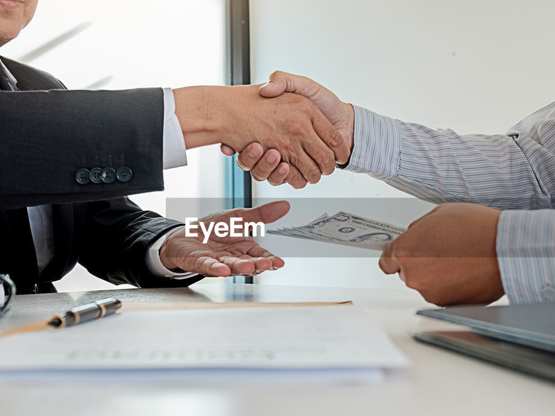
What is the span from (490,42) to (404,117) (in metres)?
0.42

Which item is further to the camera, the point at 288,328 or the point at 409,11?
the point at 409,11

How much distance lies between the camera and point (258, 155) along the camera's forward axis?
112 cm

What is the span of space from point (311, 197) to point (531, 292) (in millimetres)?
2090

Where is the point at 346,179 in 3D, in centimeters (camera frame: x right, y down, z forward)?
(31, -13, 248)

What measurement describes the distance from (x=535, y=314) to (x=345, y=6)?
2172 mm

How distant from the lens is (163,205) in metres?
2.66

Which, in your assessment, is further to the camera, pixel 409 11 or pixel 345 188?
pixel 345 188

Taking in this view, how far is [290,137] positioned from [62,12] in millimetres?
1453

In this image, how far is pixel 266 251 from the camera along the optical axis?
1143 millimetres

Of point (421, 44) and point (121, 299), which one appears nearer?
point (121, 299)

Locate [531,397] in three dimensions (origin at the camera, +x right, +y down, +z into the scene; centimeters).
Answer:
(16, 12, 35)

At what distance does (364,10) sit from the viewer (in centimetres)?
231

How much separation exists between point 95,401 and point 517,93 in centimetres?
173

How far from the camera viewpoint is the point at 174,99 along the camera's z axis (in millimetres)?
922

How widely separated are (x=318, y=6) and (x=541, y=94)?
122 centimetres

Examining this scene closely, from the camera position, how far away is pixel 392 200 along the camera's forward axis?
224 centimetres

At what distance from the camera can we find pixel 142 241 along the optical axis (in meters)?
1.24

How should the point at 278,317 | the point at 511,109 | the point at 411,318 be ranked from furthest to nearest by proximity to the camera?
the point at 511,109 → the point at 411,318 → the point at 278,317

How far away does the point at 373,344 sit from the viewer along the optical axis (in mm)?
419

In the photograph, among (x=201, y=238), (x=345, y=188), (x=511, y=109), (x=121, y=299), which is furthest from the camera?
(x=345, y=188)

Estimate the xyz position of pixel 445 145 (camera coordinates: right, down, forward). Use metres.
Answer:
(0.37, -0.14, 1.22)

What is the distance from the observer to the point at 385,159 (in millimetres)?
1187
